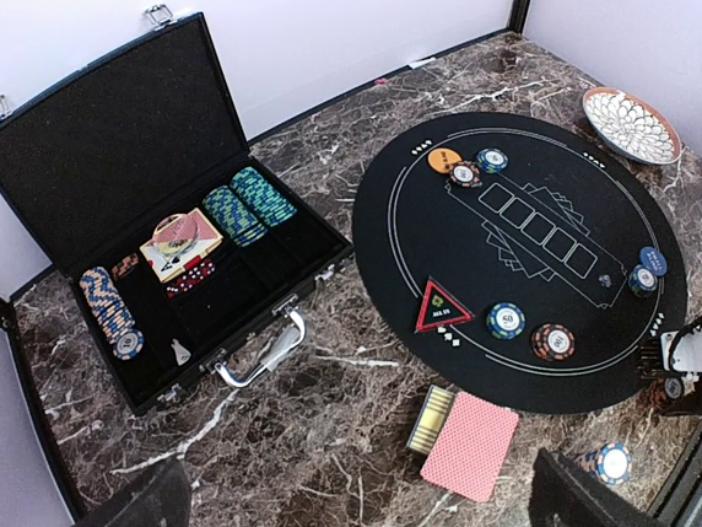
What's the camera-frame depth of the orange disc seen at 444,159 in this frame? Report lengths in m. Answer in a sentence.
From the viewpoint of this photo, the orange disc seen at 444,159 is 0.578 m away.

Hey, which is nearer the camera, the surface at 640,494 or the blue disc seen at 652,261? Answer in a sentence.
Looking at the surface at 640,494 and the blue disc seen at 652,261, the camera sits closer to the surface at 640,494.

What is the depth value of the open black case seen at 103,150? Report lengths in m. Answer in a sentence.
Along the camera's viewing axis, the open black case seen at 103,150 is 0.409 m out.

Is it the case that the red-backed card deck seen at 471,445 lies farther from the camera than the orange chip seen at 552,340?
No

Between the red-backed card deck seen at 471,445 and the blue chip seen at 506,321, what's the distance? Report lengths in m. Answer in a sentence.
The straight-line distance between the red-backed card deck seen at 471,445 and the blue chip seen at 506,321 is 0.145 m.

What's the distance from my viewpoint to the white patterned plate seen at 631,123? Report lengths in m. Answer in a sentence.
The distance from the camera to the white patterned plate seen at 631,123 is 0.638 m.

